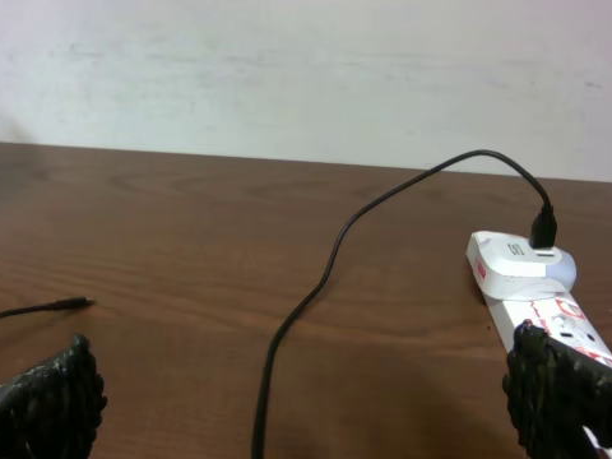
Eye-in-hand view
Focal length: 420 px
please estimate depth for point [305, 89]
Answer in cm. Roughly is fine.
About 56 centimeters
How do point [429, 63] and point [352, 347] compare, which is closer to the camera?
Point [352, 347]
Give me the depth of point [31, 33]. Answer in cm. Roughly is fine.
About 57 centimeters
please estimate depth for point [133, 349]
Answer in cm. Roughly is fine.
About 31 centimeters
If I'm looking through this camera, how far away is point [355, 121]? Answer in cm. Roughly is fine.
About 58 centimeters
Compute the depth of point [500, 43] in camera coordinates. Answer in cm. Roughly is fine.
About 51 centimeters
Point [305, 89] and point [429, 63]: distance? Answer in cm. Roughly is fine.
About 16 centimeters
